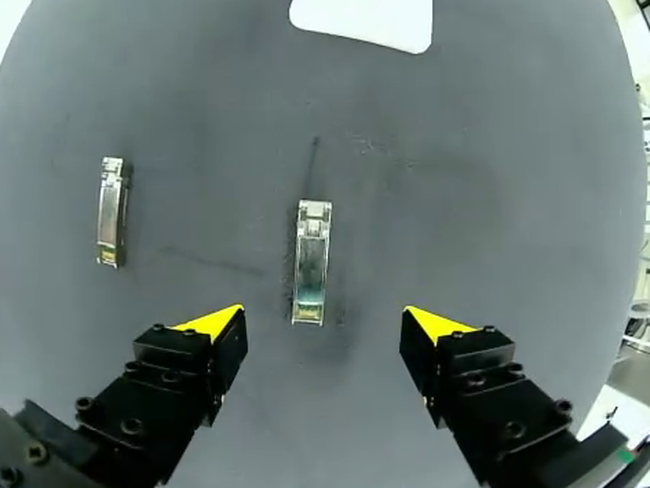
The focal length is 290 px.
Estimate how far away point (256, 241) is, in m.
0.134
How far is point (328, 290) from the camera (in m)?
0.136
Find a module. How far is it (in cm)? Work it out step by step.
Position in the image: (309, 263)
Opposite edges: (293, 261), (328, 263)
Size in pixels = sqrt((328 - 293)^2 + (263 - 261)^2) = 35 px
True size ≈ 1.6 cm
Depth = focal length * true size / size in pixels = 290 * 1.6 / 35 = 13.3 cm
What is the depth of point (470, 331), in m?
0.081
